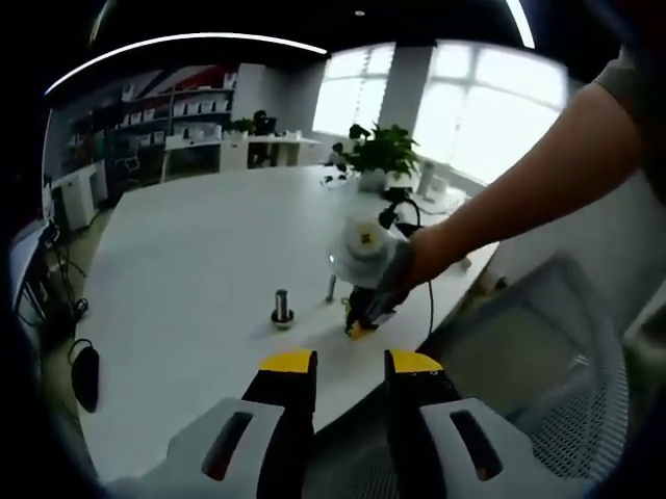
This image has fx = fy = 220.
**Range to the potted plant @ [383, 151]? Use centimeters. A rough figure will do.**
Roughly 95 centimeters.

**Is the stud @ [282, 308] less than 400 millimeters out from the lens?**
Yes.

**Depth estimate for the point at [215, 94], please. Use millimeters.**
Roughly 3356 millimeters.

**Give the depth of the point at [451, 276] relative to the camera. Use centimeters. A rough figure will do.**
Roughly 55 centimeters.

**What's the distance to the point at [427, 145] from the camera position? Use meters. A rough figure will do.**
Roughly 2.49 meters.

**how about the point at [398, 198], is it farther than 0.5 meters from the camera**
Yes.

